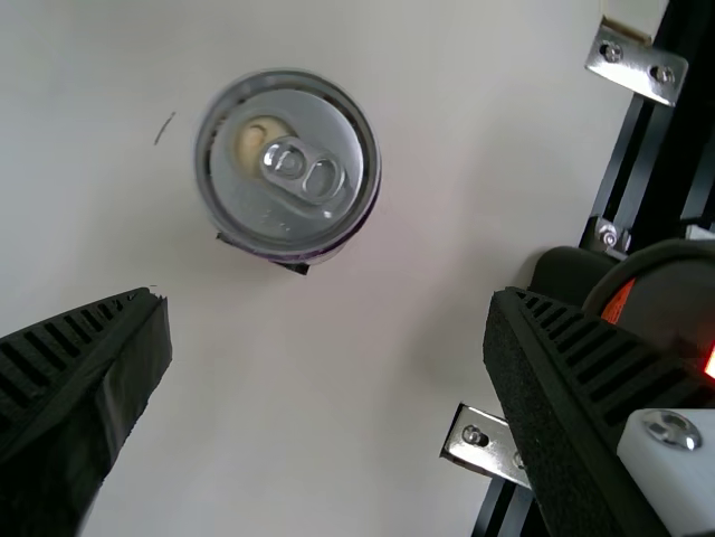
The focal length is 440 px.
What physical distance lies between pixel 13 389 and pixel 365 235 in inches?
8.53

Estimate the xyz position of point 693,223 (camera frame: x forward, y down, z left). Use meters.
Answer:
(0.298, -0.027, -0.232)

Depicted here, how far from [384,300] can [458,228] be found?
0.219 ft

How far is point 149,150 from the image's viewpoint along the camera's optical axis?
26.8 centimetres

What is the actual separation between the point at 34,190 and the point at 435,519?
1.071ft

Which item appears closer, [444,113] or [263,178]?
[263,178]

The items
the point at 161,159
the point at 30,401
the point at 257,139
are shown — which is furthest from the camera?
the point at 161,159

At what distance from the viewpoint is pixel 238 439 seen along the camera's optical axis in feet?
0.90

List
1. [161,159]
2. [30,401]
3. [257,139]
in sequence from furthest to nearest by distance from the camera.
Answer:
[161,159] > [257,139] > [30,401]

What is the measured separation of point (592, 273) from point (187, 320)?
23.9 cm

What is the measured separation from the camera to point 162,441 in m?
0.27

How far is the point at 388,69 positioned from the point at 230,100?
17.8cm

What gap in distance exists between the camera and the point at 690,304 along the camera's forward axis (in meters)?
0.19

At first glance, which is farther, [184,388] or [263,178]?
[184,388]

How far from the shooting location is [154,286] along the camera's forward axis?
0.881 feet

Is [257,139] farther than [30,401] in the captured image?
Yes

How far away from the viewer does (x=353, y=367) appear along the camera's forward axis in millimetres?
279

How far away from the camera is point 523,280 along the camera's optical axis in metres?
0.29

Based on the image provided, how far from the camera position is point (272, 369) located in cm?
27.5

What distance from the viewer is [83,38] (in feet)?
0.87

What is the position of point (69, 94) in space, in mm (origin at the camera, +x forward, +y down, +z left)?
(263, -102, 176)

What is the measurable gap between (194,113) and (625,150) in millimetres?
286

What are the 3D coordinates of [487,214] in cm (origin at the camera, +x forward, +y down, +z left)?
(28.5, -3.1, -8.5)
